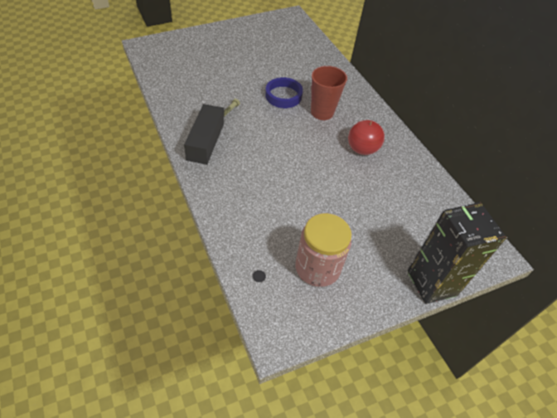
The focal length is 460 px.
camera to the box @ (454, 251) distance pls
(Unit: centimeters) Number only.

72.7

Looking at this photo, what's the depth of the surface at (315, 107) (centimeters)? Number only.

110.0

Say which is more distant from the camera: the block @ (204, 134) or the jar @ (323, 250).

block

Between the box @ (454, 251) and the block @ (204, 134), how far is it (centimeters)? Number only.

55.8

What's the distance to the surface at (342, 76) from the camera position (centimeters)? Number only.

107.7

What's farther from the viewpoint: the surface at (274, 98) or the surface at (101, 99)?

surface at (101, 99)

